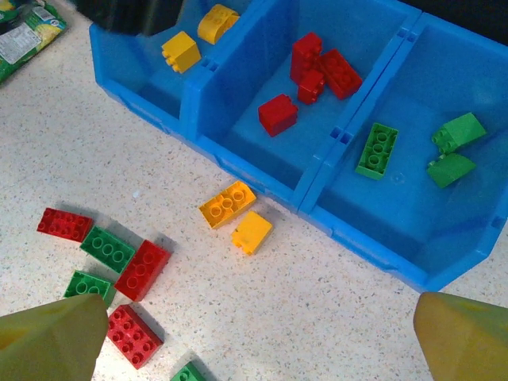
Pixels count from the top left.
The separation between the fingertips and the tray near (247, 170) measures 10.1 inches.
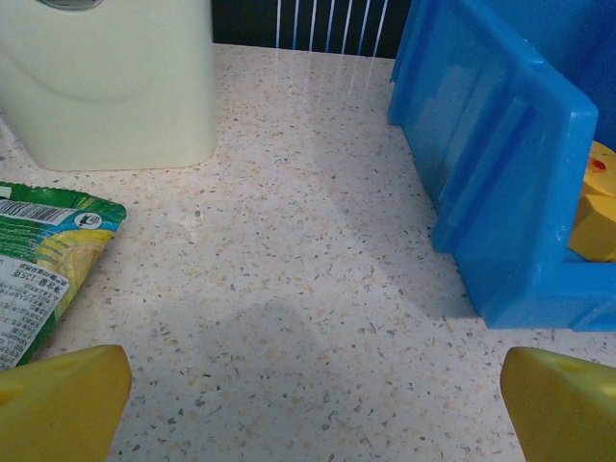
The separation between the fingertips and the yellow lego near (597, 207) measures 8.2 inches.
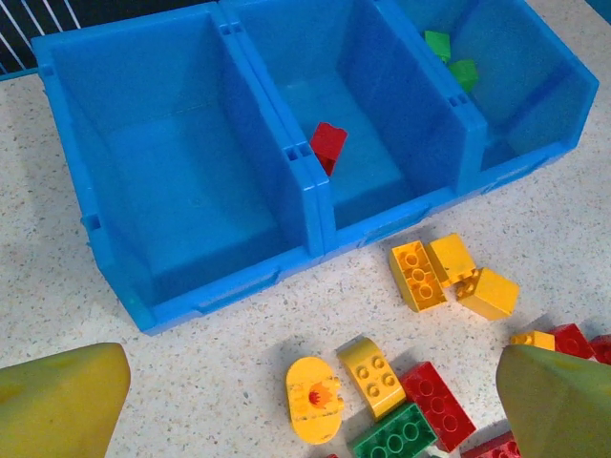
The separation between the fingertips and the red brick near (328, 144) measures 12.2 inches.
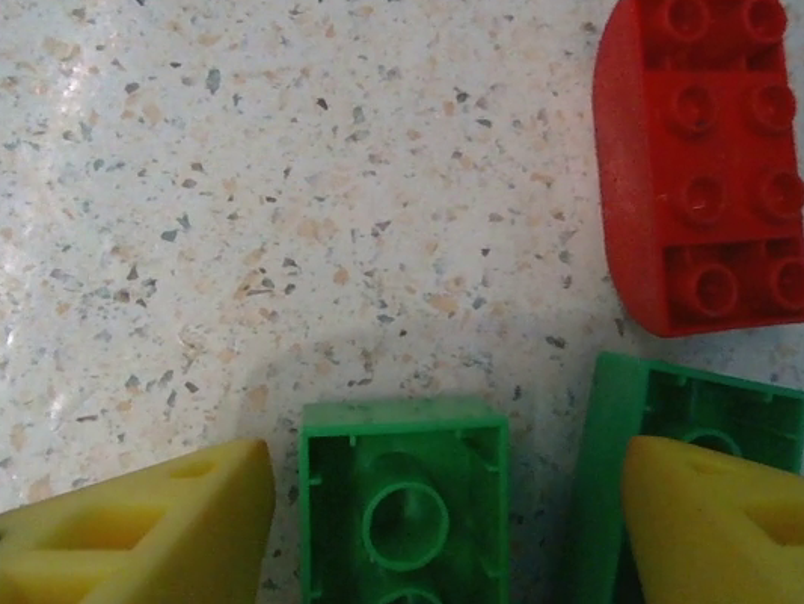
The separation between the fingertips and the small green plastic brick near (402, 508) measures 0.4 inches.
